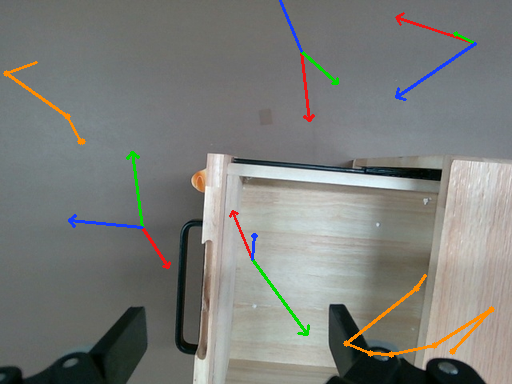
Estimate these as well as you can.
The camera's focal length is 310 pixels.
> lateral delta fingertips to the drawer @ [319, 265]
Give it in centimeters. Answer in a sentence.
Taken left-right from the claw, the drawer @ [319, 265] is located 9.5cm right.
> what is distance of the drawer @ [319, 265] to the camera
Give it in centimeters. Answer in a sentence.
Measured from the camera, the drawer @ [319, 265] is 41.3cm away.
